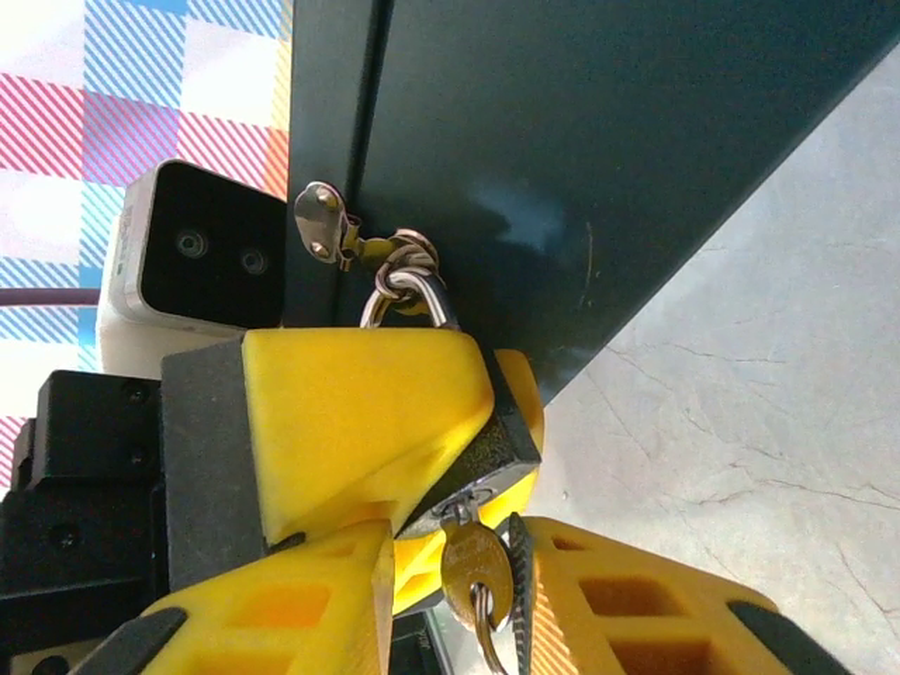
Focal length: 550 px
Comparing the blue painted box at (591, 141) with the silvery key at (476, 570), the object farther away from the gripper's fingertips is the blue painted box.
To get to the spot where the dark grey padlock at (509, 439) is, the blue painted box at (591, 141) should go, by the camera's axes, 1.1 cm to the left, 4.3 cm down and 0.7 cm forward.
